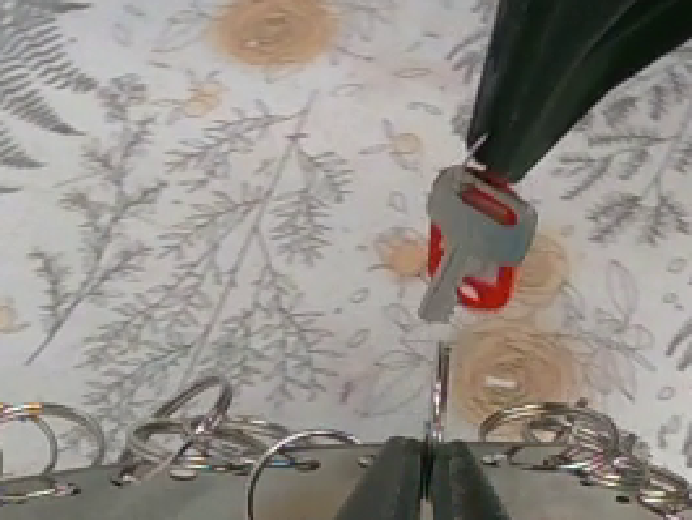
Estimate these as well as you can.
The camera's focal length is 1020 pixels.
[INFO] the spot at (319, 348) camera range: 31 centimeters
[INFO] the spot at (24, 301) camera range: 33 centimeters
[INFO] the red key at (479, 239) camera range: 22 centimeters
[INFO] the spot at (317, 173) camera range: 35 centimeters
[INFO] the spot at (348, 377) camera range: 30 centimeters
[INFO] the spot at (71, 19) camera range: 40 centimeters
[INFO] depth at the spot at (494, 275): 23 centimeters
